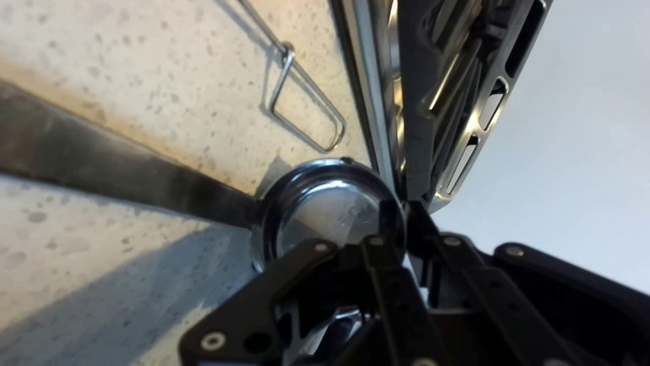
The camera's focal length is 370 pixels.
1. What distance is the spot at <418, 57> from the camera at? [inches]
7.3 inches
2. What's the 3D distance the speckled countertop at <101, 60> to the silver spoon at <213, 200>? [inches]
2.5 inches
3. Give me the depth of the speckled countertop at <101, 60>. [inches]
3.3 inches
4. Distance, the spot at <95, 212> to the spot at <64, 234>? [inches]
0.3 inches
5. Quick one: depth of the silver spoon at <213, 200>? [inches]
5.4 inches
